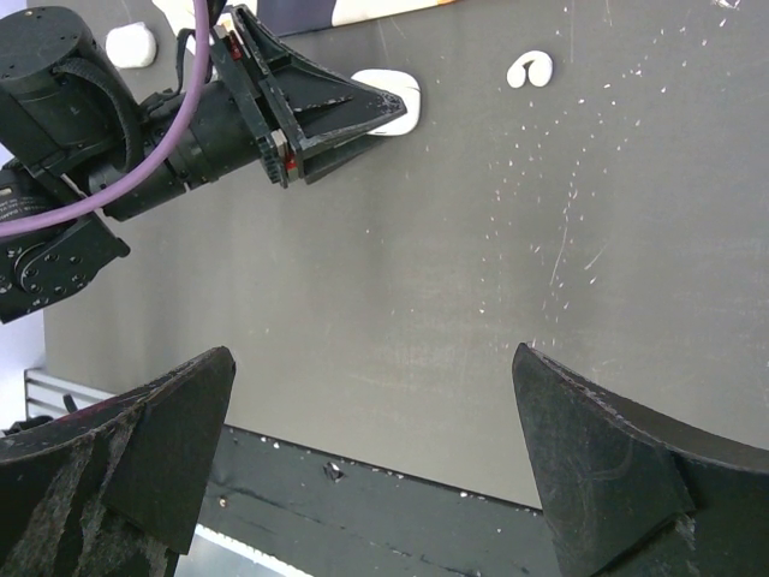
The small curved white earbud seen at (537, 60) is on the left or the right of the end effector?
Right

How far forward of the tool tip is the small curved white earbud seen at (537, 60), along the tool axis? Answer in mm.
218 millimetres

